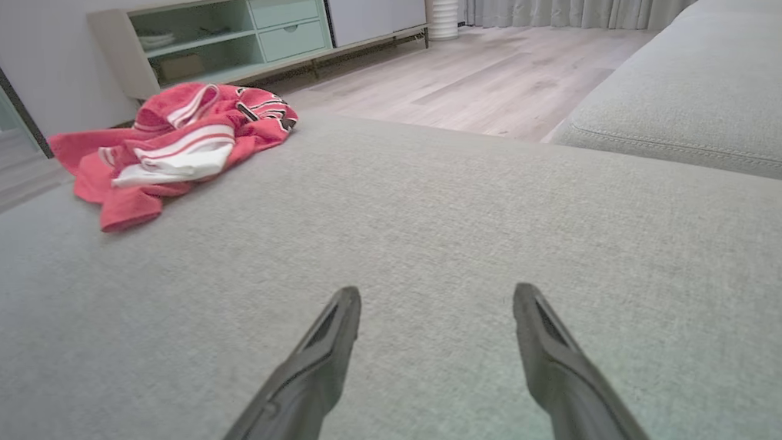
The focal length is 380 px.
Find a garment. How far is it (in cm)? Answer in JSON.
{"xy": [170, 140], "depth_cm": 32.3}
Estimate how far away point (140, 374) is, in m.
0.178
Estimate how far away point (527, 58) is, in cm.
232.4
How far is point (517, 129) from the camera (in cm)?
141.9
